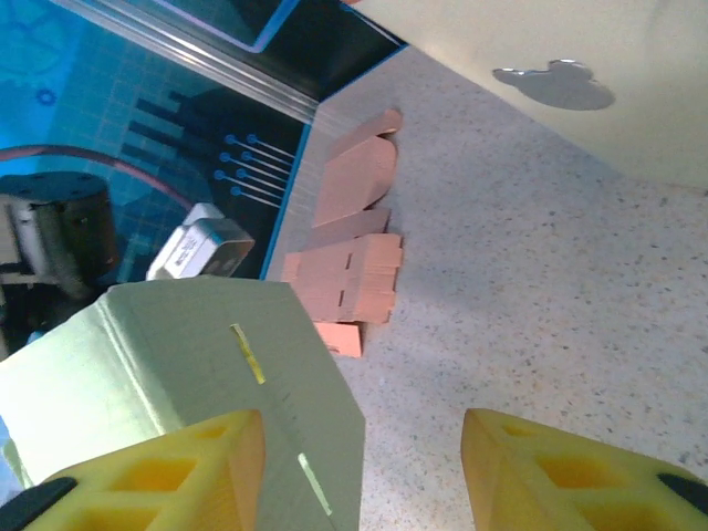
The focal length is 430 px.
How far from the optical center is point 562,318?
27.5 cm

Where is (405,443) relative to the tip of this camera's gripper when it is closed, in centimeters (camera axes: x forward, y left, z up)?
(27.5, -4.1, -11.3)

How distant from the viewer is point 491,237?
348 mm

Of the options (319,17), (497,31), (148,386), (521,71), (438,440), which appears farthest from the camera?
(319,17)

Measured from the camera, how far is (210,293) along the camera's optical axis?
0.550 feet

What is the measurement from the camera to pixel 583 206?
28.5cm

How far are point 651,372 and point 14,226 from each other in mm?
368

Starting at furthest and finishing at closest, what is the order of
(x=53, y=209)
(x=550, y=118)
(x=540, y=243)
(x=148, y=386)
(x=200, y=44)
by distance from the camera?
(x=200, y=44) → (x=540, y=243) → (x=53, y=209) → (x=550, y=118) → (x=148, y=386)

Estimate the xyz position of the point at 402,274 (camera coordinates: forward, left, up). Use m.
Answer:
(0.441, -0.047, -0.005)

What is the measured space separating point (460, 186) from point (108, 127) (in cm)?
65.2

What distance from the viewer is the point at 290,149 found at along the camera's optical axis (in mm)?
906

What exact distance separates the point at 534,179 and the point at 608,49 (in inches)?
7.94

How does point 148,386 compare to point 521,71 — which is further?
point 521,71

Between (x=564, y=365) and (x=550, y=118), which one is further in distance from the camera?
(x=564, y=365)

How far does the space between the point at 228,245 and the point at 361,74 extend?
53.9 centimetres

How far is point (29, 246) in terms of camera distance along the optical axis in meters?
0.260

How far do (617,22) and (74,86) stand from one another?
2.771ft

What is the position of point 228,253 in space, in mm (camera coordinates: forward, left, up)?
(272, 80, 10)

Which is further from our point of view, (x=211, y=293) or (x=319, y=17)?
(x=319, y=17)

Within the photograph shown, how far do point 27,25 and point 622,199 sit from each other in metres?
0.877

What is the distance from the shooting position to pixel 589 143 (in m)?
0.227

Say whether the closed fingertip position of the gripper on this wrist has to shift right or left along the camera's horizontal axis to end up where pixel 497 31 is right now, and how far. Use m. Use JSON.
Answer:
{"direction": "right", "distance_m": 0.048}

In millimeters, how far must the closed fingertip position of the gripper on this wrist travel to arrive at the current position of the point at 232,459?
30

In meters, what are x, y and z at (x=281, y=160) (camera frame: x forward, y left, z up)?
(0.898, 0.154, 0.226)

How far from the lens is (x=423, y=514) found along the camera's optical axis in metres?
0.327

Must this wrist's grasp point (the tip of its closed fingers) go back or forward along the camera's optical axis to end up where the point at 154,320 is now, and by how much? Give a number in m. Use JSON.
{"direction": "forward", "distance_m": 0.034}

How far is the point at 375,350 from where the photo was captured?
0.445 meters
